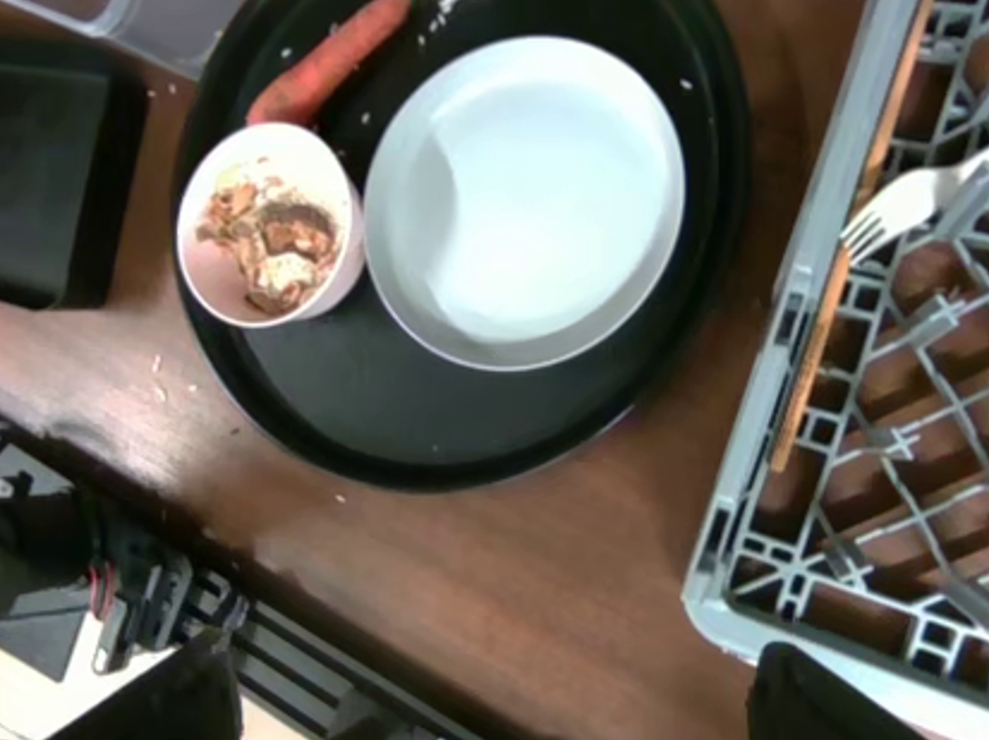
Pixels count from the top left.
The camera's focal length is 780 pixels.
1. The round white plate at pixel <525, 199>: how wide (centimetres)?
18.4
2. In the actual world, the round white plate at pixel <525, 199> is how far from the square grey plastic dishwasher rack at pixel <968, 422> (centimetres)?
25.2
3. Need the farther of the round white plate at pixel <525, 199> and the square grey plastic dishwasher rack at pixel <968, 422> from the camera.
round white plate
